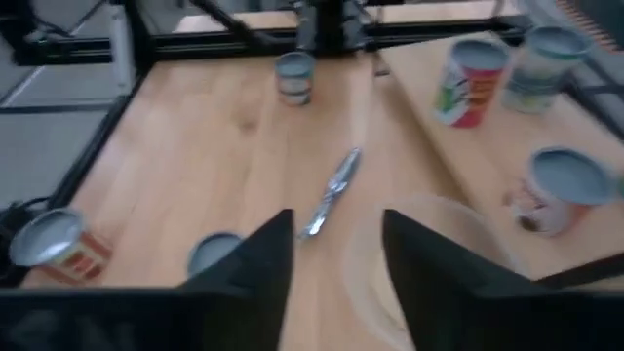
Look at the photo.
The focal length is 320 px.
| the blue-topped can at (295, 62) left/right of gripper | Left. |
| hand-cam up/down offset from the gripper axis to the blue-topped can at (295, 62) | Up by 0.05 m. |
